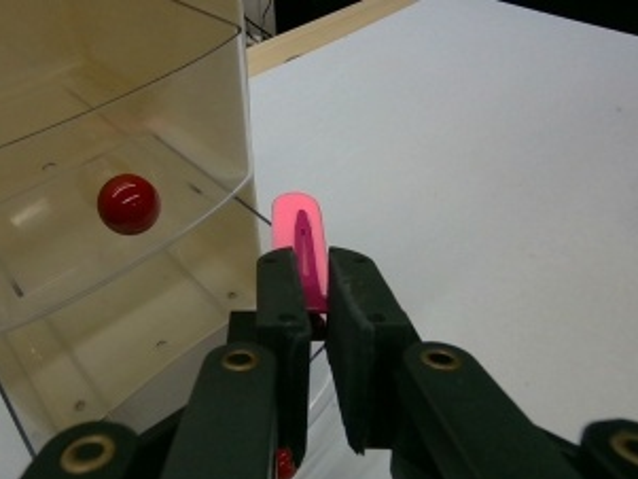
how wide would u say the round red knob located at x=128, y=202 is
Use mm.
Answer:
17
